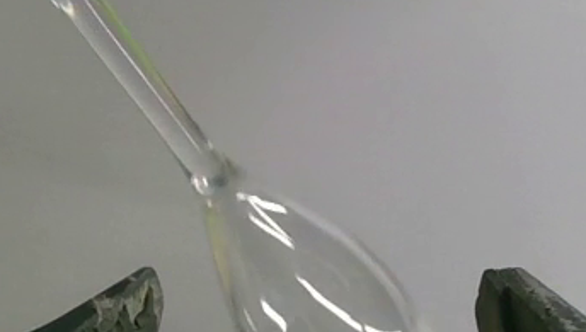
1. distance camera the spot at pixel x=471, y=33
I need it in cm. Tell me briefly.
The camera sees the spot at pixel x=471, y=33 at a depth of 65.7 cm.
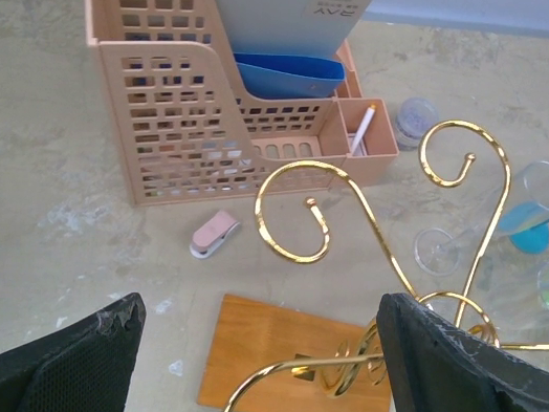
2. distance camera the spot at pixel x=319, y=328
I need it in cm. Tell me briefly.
The camera sees the spot at pixel x=319, y=328 at a depth of 51.3 cm.
